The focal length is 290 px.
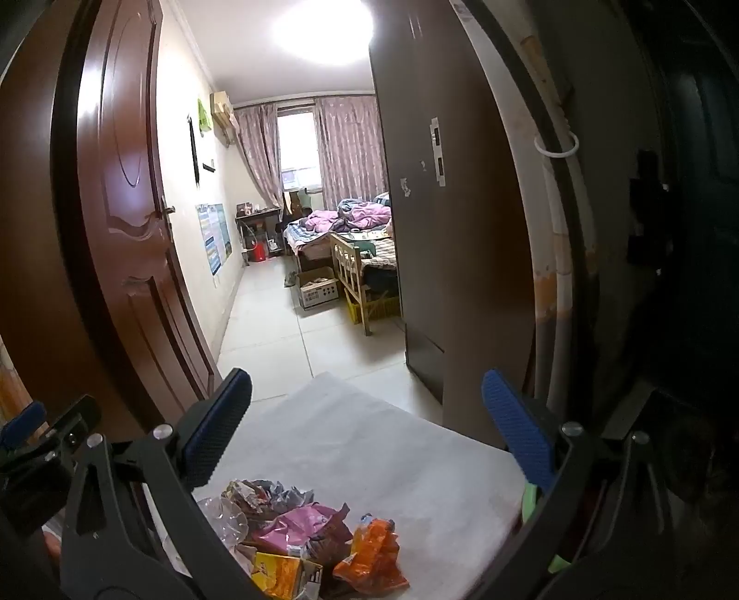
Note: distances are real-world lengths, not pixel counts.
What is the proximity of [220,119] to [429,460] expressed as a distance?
13.499 feet

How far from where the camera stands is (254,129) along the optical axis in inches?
149.45

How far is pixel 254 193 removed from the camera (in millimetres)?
4198

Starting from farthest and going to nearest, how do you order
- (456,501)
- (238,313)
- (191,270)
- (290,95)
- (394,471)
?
(290,95) > (238,313) > (191,270) > (394,471) > (456,501)

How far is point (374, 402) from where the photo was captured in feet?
1.832

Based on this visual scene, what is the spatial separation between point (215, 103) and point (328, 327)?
3.082 meters

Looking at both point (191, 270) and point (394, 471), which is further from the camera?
point (191, 270)

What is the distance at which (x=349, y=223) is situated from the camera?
8.314 ft

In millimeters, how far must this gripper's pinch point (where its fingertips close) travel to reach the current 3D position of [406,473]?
362

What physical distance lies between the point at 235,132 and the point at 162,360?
4194mm

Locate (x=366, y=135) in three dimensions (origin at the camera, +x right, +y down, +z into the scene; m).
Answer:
(-0.029, -2.898, 4.576)

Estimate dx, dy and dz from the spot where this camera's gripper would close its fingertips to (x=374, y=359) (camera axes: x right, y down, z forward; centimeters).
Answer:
(3.3, 31.1, 137.0)

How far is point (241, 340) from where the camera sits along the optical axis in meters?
1.864

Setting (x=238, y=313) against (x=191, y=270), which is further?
(x=238, y=313)

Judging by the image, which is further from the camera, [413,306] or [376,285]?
[376,285]

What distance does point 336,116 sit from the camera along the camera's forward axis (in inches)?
167.80

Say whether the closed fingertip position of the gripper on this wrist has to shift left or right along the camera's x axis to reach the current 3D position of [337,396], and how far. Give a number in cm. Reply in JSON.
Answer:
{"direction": "left", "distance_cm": 6.8}

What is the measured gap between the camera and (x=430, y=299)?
102.1 cm

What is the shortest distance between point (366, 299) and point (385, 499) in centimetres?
136.8

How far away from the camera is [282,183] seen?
4371mm

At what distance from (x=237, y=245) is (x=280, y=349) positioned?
257.2cm

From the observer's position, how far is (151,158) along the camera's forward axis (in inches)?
30.57

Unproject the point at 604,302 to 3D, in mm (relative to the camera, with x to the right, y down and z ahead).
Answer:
(286, 10, 255)

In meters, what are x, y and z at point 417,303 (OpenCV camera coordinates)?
(0.199, 0.034, 1.128)

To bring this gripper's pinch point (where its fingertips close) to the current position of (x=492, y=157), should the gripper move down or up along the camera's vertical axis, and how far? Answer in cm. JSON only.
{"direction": "up", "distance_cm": 27.5}

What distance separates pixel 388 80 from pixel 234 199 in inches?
163.71

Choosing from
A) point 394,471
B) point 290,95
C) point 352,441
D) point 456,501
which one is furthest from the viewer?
point 290,95
